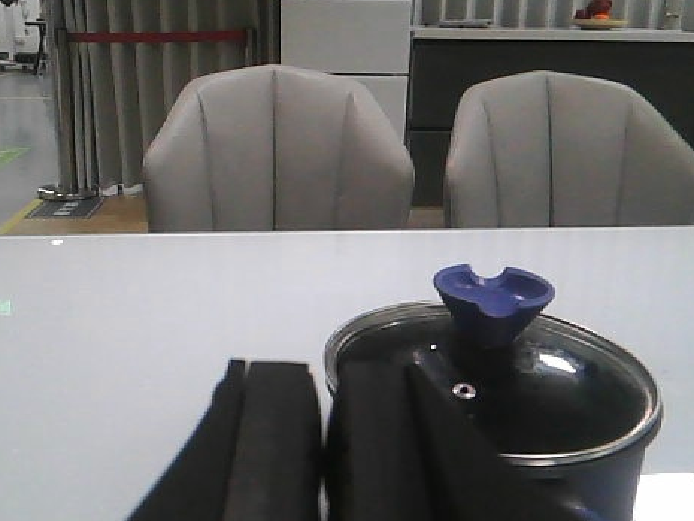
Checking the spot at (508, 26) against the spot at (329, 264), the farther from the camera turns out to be the spot at (508, 26).
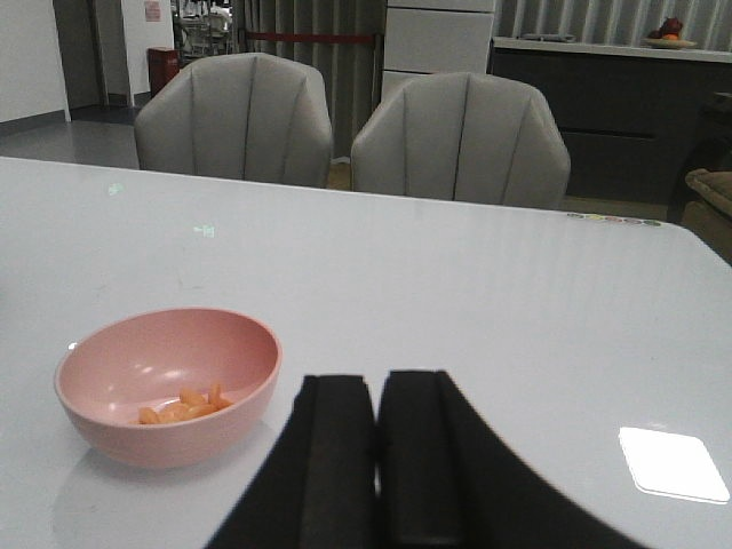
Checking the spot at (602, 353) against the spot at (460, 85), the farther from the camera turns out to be the spot at (460, 85).
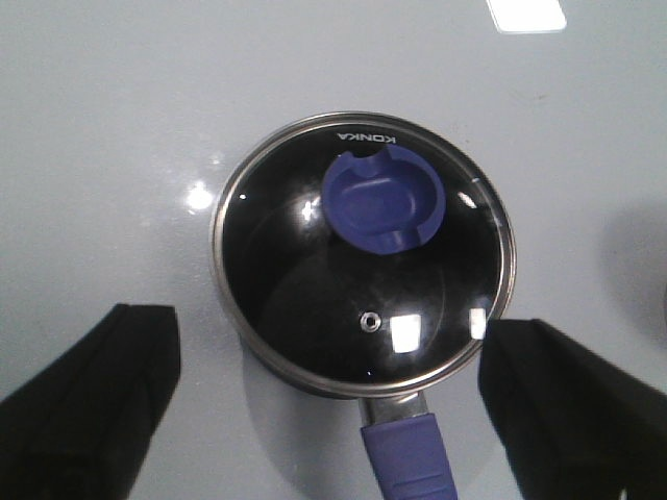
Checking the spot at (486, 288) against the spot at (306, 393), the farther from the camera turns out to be the spot at (306, 393).
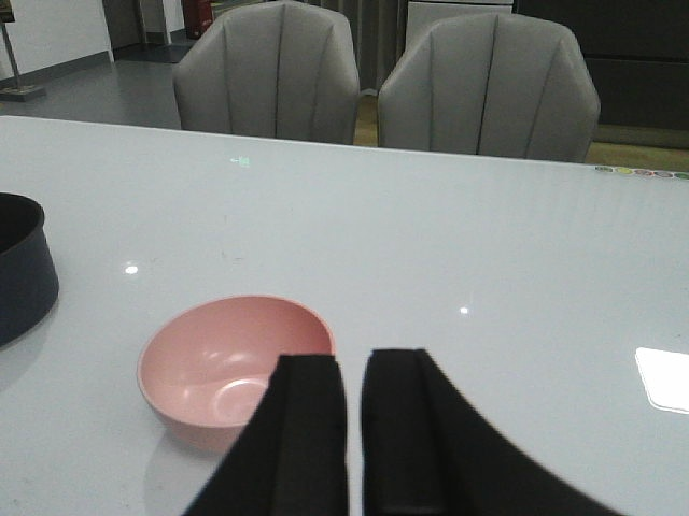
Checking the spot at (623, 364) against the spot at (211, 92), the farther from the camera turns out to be the spot at (211, 92).
